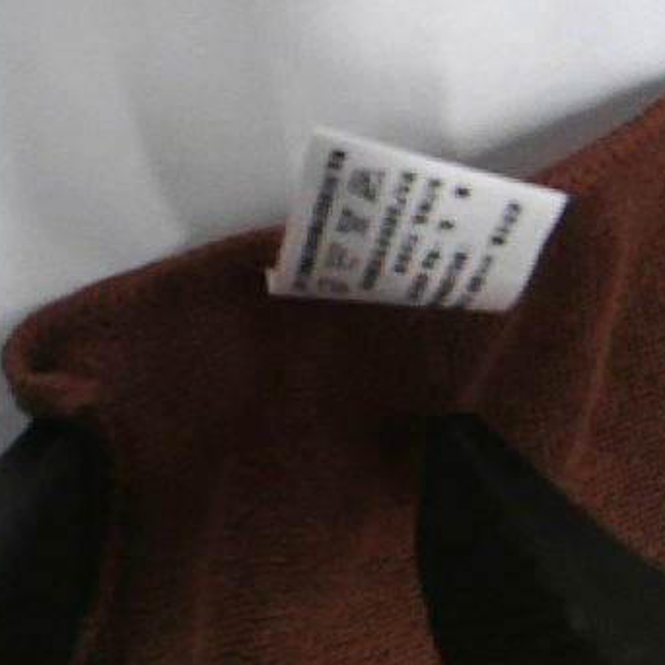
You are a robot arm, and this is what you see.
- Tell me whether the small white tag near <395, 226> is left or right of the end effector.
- Right.
